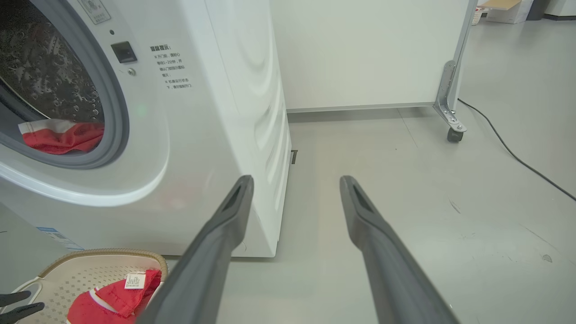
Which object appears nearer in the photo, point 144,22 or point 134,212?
point 144,22

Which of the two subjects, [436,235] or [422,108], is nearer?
[436,235]

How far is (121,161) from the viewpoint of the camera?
1.228 ft

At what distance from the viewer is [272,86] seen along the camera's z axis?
577mm

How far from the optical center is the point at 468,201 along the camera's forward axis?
0.613 m

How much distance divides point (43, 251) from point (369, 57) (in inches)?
50.02

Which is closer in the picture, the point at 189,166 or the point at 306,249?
the point at 189,166

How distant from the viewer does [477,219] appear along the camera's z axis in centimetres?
56.9

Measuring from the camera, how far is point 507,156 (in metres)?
0.715

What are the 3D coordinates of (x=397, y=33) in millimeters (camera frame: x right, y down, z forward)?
(391, -499, 743)

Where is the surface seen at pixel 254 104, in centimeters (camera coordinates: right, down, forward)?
(-5.8, -13.8, 41.6)

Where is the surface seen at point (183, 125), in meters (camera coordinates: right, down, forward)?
(-0.133, -0.069, 0.291)

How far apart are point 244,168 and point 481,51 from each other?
209.1 centimetres

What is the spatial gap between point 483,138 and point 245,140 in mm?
926

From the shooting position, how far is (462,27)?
2.339 feet

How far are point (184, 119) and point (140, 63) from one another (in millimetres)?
78

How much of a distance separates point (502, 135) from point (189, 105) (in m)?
1.086

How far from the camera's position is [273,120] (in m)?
0.580

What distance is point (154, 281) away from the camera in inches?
17.50

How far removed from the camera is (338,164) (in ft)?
2.629

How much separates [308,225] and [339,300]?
209 millimetres

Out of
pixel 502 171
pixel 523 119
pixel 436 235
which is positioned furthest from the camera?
pixel 523 119

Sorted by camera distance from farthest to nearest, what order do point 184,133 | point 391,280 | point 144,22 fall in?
point 184,133 > point 144,22 > point 391,280
